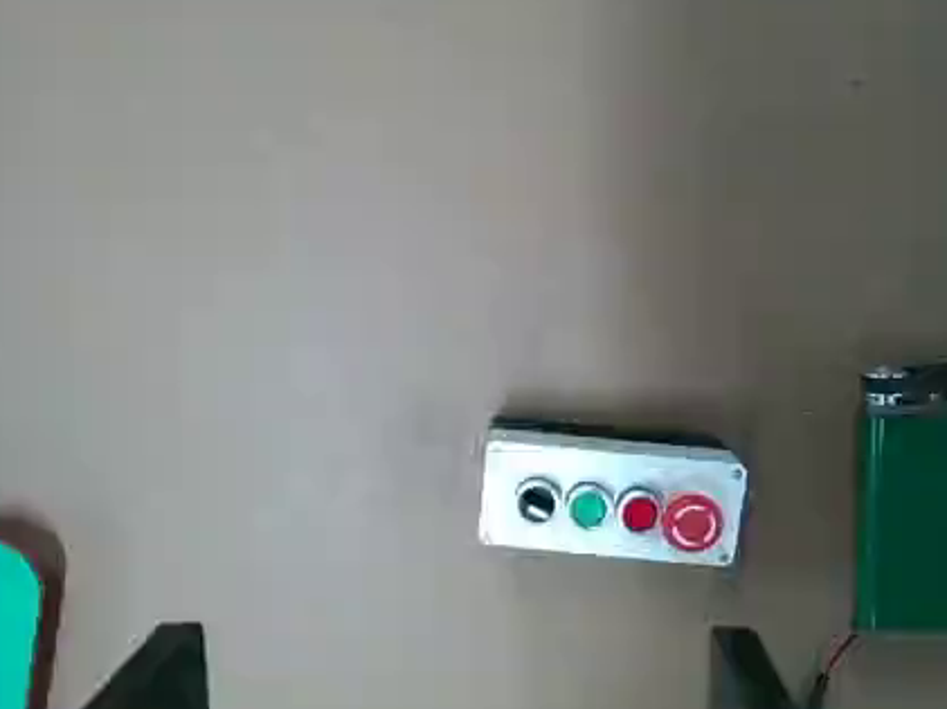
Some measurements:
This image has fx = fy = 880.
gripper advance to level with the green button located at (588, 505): 16 inches.
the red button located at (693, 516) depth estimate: 22 inches.
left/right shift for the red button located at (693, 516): Right by 5 inches.
